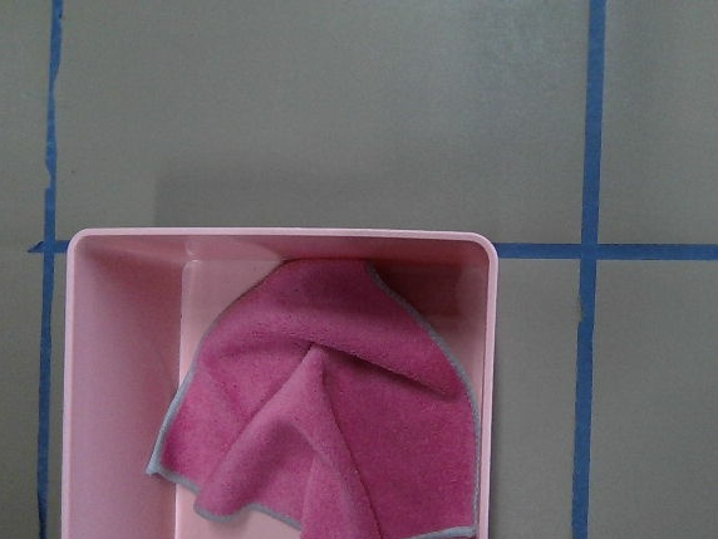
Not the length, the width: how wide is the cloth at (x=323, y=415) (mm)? Just about 228 mm.
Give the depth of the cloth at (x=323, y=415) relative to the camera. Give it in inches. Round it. 15 in.
